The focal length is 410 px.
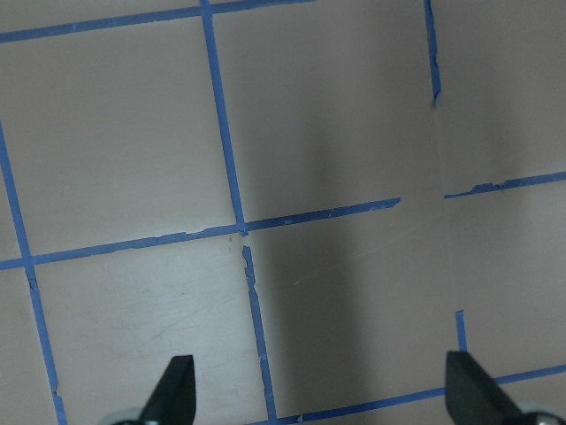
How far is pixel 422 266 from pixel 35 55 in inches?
19.32

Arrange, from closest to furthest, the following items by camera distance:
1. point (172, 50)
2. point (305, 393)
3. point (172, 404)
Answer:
point (172, 404), point (172, 50), point (305, 393)

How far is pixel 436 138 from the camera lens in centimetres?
47.4

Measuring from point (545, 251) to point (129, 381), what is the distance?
0.518m

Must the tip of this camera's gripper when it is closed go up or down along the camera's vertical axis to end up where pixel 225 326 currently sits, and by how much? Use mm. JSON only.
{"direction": "down", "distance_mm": 73}

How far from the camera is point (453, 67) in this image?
467mm

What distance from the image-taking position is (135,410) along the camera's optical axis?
48.0 cm

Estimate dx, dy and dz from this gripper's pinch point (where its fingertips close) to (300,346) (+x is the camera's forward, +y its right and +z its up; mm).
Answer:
(326, 5, -99)

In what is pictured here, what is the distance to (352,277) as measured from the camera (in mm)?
483

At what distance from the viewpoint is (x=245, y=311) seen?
1.568 feet

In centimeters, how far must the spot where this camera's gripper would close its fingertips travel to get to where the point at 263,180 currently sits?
32.2

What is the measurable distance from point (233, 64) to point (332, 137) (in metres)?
0.136

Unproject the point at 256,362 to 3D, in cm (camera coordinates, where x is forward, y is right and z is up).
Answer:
(48.4, -3.5, -17.5)

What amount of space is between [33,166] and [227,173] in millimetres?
211

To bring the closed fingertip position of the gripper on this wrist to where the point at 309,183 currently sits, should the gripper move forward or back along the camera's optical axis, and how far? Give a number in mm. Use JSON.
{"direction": "forward", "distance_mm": 309}

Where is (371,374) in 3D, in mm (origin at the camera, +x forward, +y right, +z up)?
(495, 104, -194)

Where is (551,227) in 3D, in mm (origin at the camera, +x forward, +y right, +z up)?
(493, 320, -16)

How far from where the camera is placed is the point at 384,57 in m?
0.461

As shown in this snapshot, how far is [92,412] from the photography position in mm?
477

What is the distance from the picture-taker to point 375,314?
0.489 meters

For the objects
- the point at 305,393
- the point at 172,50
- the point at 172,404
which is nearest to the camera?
the point at 172,404

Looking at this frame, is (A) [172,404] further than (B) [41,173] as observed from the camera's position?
No

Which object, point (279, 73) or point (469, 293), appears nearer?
point (279, 73)

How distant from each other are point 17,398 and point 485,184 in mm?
598

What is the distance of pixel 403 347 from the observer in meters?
0.495

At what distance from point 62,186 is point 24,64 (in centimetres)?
13.5
